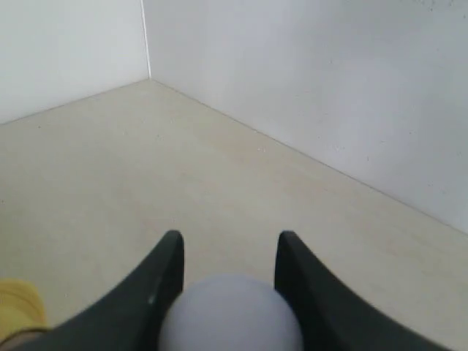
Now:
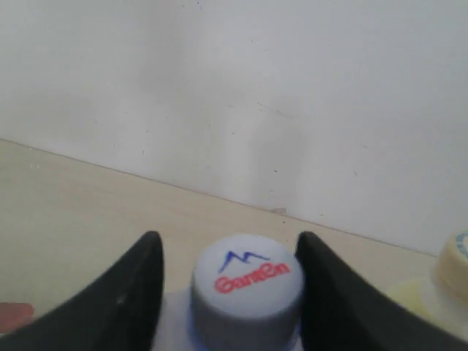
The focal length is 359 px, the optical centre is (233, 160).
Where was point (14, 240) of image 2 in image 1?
[260, 222]
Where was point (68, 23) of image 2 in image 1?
[326, 31]
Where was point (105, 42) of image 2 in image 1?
[360, 54]
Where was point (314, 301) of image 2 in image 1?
on the gripper
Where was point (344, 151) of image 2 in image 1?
out of view
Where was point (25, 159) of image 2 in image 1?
[252, 143]
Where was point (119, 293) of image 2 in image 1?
on the gripper
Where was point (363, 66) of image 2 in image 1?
out of view
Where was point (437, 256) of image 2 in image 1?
out of view
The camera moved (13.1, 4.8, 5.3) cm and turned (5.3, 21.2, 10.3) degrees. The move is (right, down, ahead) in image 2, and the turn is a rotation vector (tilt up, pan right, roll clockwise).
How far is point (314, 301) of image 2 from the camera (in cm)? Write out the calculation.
Same point in image 1: it moves with the camera, so can't triangulate
Depth ≈ 9.8 cm
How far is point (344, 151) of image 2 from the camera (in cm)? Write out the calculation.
Same point in image 1: out of view, so can't triangulate
Depth ≈ 43.8 cm
